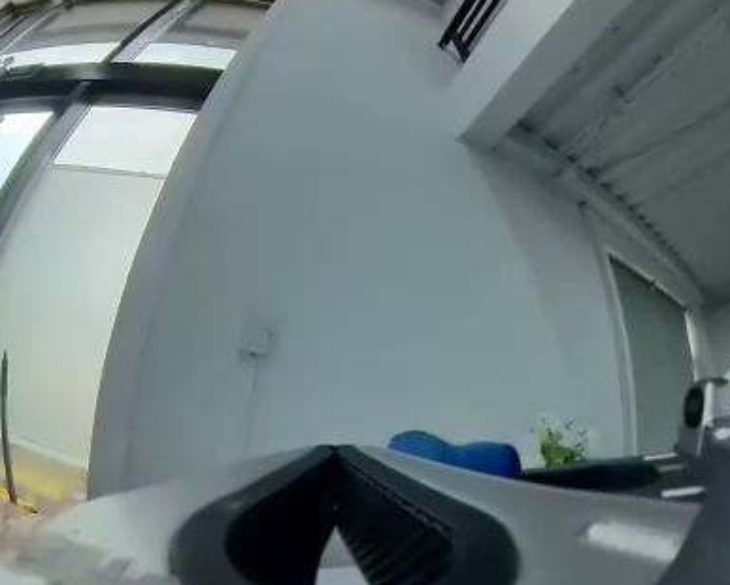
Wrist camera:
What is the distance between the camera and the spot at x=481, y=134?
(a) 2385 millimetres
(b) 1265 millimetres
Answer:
b
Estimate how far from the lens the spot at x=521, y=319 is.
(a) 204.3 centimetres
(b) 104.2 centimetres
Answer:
b
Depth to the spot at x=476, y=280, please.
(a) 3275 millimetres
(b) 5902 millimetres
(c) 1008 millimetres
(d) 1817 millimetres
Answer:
c
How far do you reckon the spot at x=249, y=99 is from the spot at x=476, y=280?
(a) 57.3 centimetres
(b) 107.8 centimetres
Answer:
b
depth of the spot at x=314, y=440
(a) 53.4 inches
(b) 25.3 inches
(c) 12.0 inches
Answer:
b
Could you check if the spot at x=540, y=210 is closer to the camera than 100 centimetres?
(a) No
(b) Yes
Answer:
a
